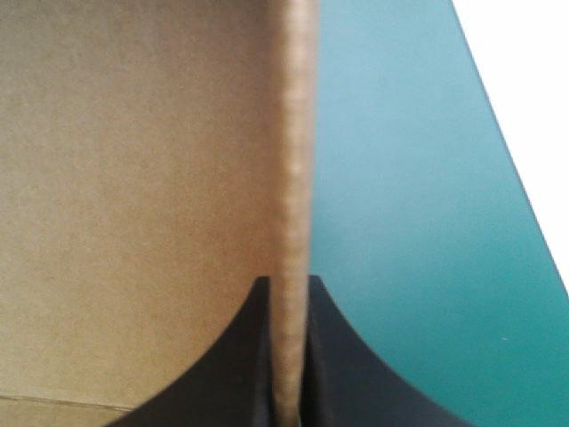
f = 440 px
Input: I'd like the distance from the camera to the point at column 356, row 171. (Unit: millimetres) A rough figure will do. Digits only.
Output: 270
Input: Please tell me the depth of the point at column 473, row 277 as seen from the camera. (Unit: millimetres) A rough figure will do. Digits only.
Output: 276
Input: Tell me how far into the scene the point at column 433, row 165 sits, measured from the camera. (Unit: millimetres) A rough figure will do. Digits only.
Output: 272
